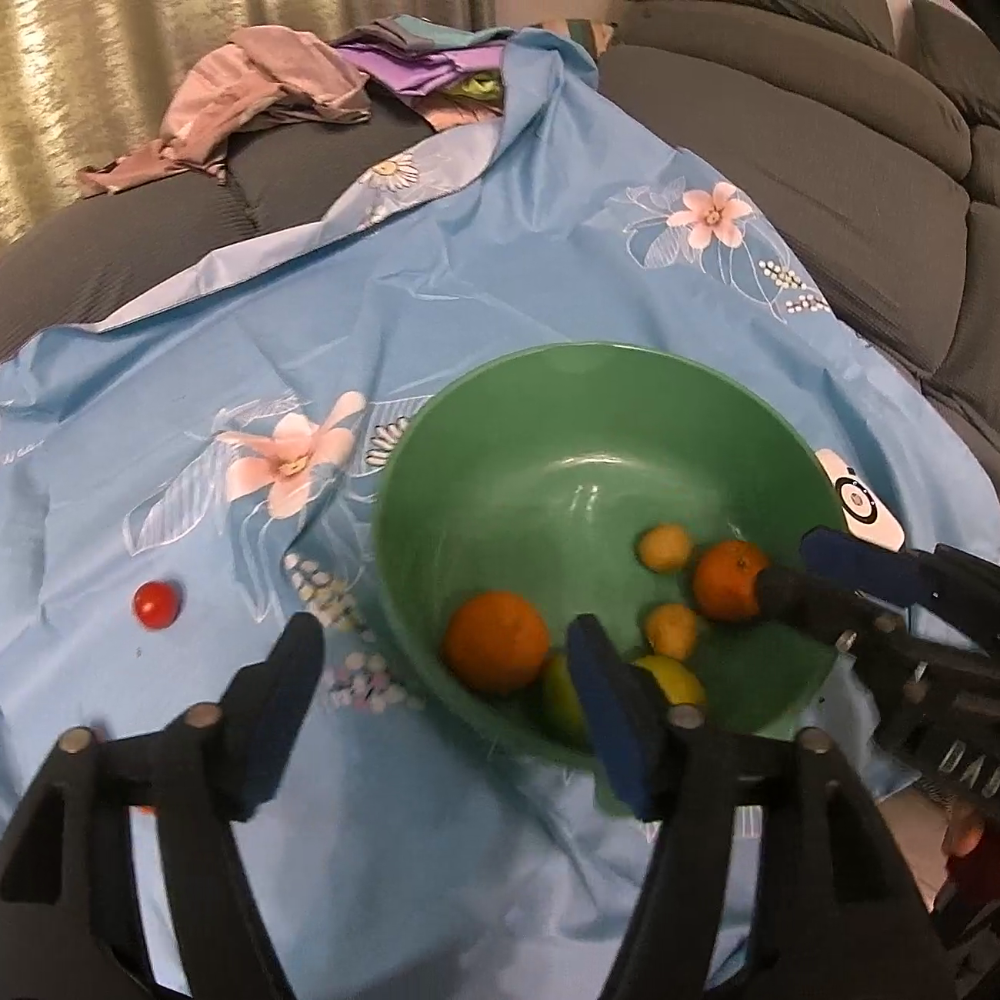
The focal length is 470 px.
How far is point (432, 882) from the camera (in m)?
0.139
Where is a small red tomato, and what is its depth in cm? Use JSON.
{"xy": [156, 602], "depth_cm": 22.6}
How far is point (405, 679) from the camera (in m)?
0.183
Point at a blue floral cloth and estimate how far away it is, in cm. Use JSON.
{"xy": [211, 446], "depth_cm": 27.2}
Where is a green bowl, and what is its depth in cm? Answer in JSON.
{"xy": [528, 481], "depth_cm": 25.7}
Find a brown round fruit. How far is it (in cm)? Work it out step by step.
Location: (494, 647)
Opposite edges: (469, 600), (522, 687)
Span in the image = √((522 − 469)² + (687 − 600)²) = 102 px
True span ≈ 4.3 cm
Distance = focal length × true span / span in the image = 470 × 4.3 / 102 = 19.8 cm
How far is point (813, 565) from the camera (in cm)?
14.2
